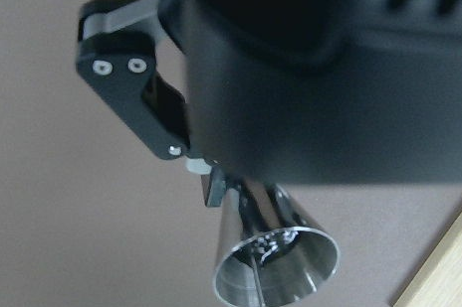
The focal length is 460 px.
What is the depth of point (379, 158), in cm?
7.3
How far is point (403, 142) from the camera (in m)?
0.070
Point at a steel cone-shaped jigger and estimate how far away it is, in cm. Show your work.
Pixel: (266, 226)
Endpoints: (219, 242), (337, 256)
Apparent size = √((337 − 219)² + (256 − 242)²) = 119 px
True size ≈ 4.6 cm
Distance = focal length × true size / apparent size = 460 × 4.6 / 119 = 17.8 cm
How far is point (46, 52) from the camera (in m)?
0.364
